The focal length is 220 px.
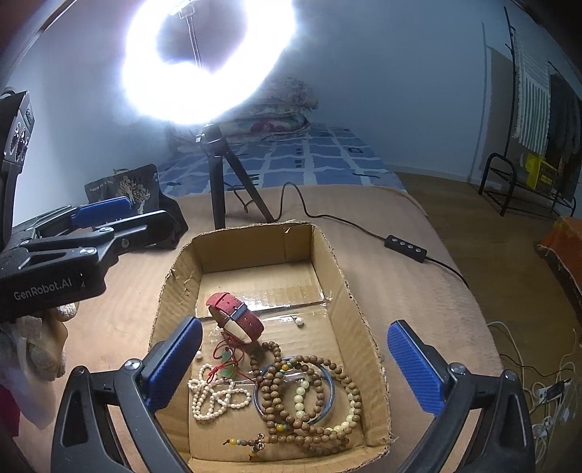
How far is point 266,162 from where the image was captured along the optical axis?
0.74m

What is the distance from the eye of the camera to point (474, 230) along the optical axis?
93.1 cm

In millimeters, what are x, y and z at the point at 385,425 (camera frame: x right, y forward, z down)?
(61, 105, 113)

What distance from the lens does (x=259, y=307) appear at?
25.2 cm

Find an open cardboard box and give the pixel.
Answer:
(337, 303)

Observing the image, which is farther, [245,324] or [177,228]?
[177,228]

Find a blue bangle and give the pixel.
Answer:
(329, 404)

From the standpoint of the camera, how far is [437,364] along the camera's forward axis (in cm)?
6.7

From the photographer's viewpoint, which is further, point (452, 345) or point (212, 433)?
point (452, 345)

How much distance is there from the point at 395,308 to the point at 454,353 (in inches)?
3.82

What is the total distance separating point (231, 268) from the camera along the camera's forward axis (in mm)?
303

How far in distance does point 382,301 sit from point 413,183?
1.46 meters

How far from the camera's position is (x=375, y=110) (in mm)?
1244

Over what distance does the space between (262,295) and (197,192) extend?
43.5cm

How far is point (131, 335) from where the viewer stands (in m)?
0.22

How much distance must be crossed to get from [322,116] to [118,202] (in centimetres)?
150.2

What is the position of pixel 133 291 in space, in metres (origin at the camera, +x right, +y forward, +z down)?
(-0.249, 0.282, 0.061)

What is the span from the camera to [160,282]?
298 millimetres

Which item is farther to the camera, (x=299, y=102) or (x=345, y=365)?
(x=299, y=102)
